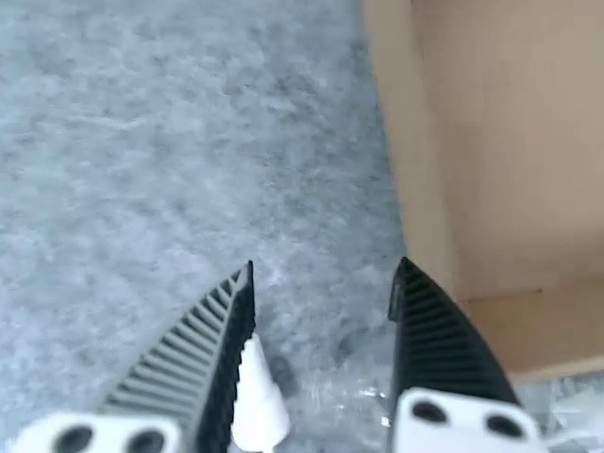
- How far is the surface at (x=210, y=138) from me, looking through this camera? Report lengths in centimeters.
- Estimated at 15.6 cm.
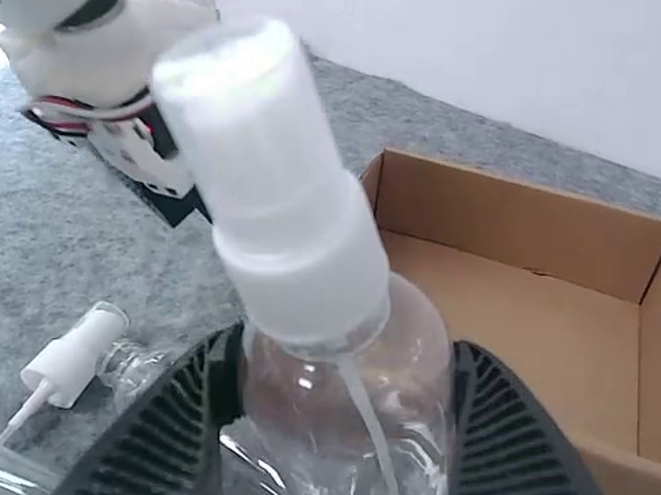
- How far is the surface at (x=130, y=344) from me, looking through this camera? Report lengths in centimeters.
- Estimated at 28.0 cm.
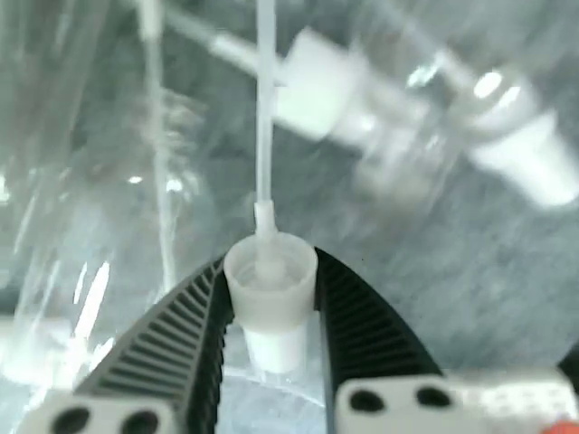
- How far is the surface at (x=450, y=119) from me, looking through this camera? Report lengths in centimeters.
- Estimated at 11.8 cm.
